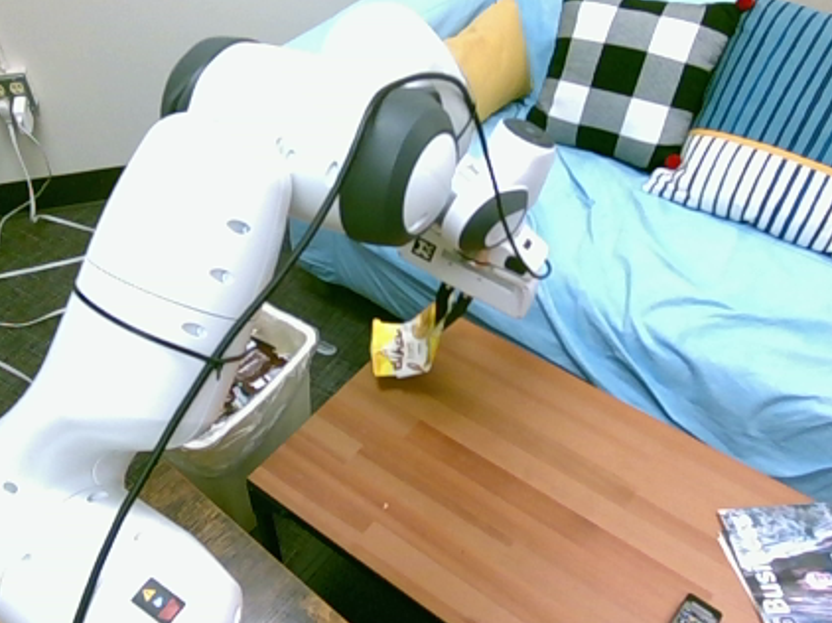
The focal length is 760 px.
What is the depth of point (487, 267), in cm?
101.6
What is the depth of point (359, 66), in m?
0.551
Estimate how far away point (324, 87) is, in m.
0.491
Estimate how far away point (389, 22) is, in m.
0.560
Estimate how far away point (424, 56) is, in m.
0.552
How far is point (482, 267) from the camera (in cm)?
102.7
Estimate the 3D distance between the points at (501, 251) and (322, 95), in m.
0.525
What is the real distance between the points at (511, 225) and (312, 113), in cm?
45.3
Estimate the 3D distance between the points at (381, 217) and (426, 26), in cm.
17.7
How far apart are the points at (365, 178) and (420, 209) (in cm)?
4.1
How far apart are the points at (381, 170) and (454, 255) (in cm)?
57.9
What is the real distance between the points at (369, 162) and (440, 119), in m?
0.057
